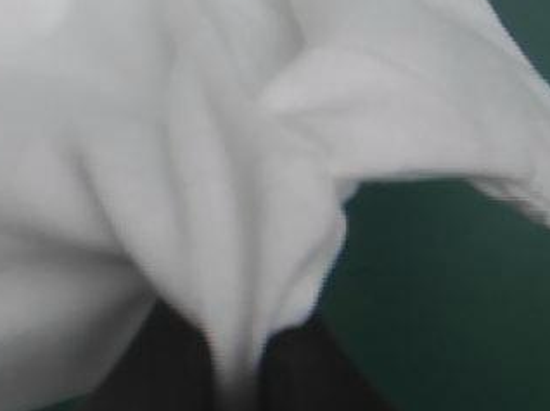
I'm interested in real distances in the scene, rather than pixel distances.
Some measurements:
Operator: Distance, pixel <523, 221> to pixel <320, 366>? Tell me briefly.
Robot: The estimated distance from pixel <320, 366> to pixel <523, 221> is 0.189 metres.
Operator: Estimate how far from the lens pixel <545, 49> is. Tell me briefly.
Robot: The image puts pixel <545, 49> at a depth of 0.256 metres.
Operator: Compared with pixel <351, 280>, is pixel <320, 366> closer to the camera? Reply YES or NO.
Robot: YES
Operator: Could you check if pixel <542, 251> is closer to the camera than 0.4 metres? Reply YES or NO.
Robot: YES
